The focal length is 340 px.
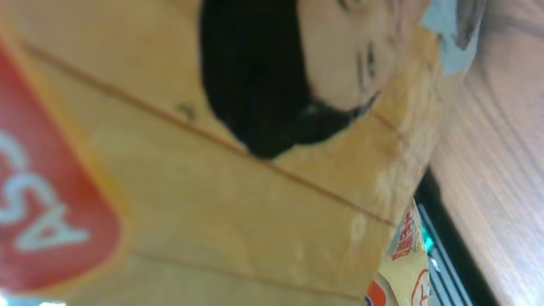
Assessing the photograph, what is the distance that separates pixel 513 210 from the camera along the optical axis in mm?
264

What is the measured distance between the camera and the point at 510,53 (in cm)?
25.2

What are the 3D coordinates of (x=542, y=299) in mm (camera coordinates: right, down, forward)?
(200, 108, 246)

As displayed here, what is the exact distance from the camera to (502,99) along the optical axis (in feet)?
0.868

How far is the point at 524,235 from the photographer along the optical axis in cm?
25.5

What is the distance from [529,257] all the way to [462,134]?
11.6 cm

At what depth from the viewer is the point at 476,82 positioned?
29.1 centimetres

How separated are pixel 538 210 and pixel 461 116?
0.350 ft

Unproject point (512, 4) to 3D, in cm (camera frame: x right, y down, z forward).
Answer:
(17.9, -11.1, 24.5)

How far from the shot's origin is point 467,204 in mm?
319

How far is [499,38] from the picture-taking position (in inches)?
10.24

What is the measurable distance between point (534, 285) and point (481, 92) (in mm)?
158

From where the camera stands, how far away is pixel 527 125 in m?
0.243

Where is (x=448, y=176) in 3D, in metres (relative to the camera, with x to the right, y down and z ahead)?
(0.183, 0.024, 0.346)

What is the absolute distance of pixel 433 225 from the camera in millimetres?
354
